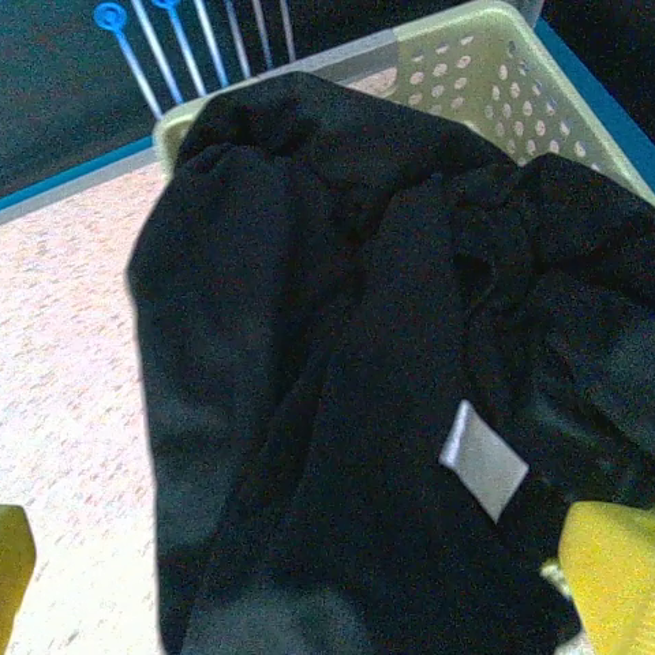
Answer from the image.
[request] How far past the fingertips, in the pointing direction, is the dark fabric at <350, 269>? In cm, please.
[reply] Approximately 19 centimeters.
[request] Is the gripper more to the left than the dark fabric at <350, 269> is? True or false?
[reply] true
